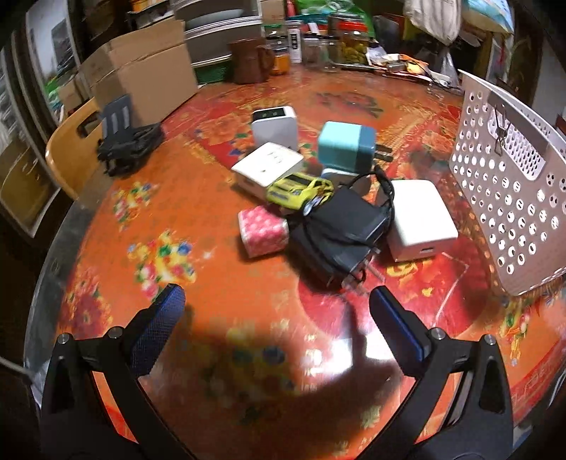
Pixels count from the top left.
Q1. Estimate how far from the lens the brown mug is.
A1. Around 17.2 inches

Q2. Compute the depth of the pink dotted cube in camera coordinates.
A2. Around 6.1 inches

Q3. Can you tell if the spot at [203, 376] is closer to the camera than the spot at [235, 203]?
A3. Yes

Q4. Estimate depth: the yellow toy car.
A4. Around 5.9 inches

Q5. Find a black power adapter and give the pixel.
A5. [339, 237]

